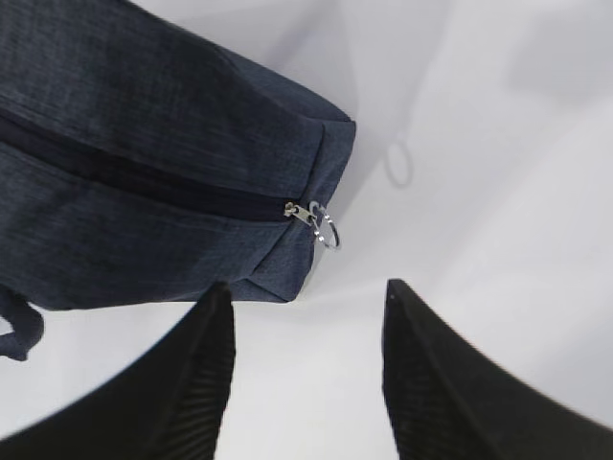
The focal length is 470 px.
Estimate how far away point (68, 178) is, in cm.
15.7
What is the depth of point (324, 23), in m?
0.353
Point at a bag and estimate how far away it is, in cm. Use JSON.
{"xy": [169, 168], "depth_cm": 16.8}
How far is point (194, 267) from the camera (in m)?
0.191
